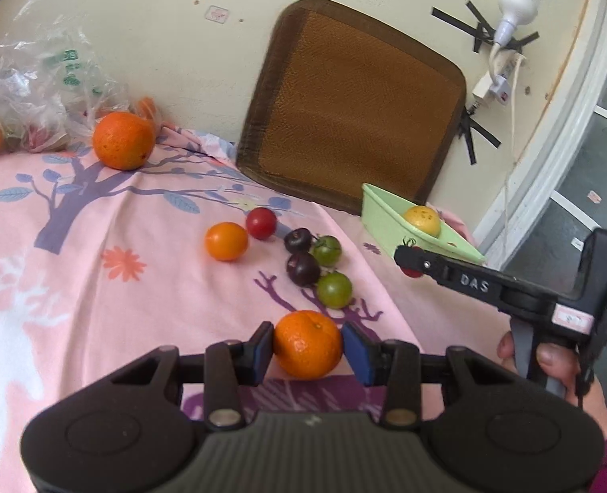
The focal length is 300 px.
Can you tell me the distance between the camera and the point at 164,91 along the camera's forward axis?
38.0cm

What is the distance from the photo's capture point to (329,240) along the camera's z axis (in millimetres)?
270

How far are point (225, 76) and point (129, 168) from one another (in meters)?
0.227

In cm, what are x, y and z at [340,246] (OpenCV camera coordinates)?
(3.4, 0.0, 27.3)

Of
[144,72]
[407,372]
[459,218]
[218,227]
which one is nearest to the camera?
[407,372]

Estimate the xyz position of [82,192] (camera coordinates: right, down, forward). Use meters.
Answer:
(-0.194, -0.049, 0.205)

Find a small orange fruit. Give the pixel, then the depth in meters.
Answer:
(227, 241), 0.207 meters

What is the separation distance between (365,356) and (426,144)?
514 mm

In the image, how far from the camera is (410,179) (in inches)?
21.59

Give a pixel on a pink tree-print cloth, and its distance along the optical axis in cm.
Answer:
(105, 283), 15.1 cm

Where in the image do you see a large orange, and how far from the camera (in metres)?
[122, 140], 0.245 metres

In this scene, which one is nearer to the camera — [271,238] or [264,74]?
[271,238]

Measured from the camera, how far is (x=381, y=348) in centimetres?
10.8

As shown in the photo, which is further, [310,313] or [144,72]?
[144,72]

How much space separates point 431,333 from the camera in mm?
256

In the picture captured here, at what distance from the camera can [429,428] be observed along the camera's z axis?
0.172 feet

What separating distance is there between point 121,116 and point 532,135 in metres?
0.869

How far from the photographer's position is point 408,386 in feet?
0.230

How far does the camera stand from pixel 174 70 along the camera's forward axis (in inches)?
14.38

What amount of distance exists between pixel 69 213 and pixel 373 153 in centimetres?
46.7

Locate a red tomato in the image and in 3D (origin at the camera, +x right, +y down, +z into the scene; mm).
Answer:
[261, 222], at (-37, -21, 257)

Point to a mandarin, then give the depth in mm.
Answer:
(308,344), 133 mm
